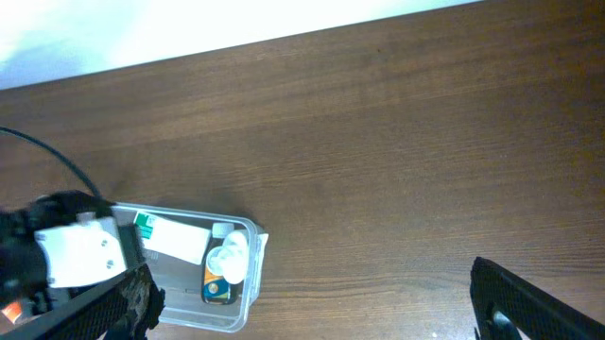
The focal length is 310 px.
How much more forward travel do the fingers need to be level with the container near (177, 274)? about 28.8 centimetres
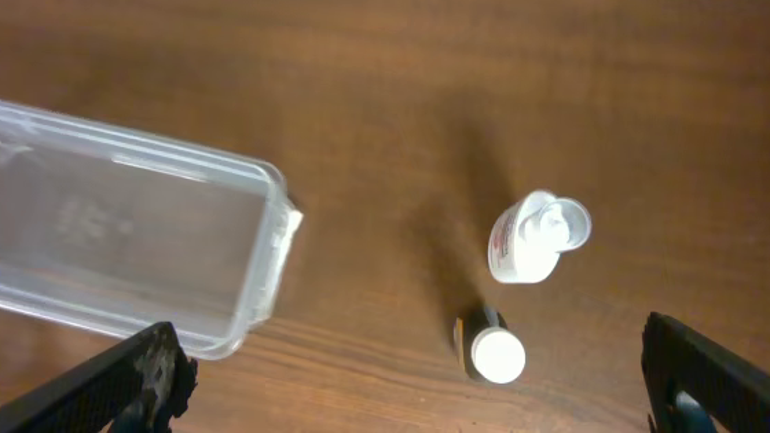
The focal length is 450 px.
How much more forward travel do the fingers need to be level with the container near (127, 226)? about 27.5 centimetres
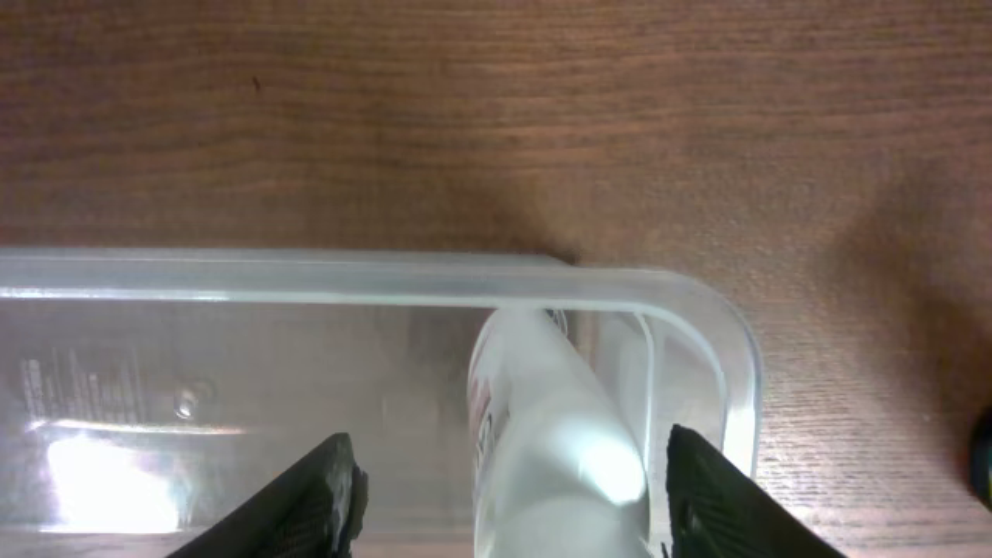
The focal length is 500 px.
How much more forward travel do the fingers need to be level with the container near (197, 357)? about 8.7 centimetres
